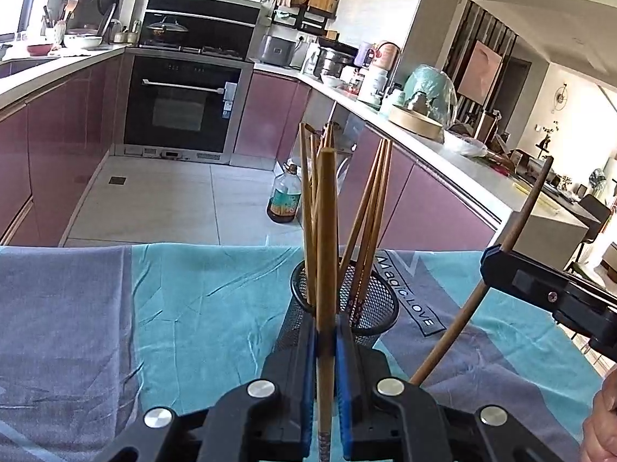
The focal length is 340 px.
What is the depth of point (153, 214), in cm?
160.6
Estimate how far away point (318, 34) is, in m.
2.428
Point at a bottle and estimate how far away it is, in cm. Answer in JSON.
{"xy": [285, 199], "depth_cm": 186.6}
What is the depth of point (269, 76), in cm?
207.5
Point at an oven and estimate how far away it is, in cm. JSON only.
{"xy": [185, 108], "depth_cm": 202.2}
